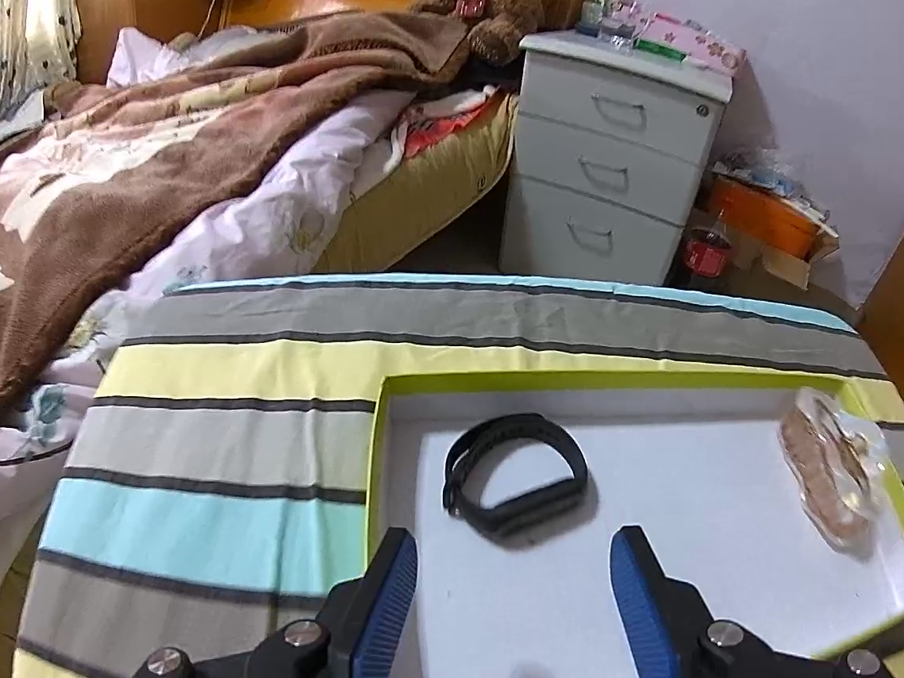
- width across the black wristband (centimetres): 6.6
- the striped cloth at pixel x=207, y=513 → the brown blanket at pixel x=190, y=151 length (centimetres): 72.3
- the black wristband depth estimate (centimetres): 20.3
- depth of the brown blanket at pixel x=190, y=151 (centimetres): 58.5
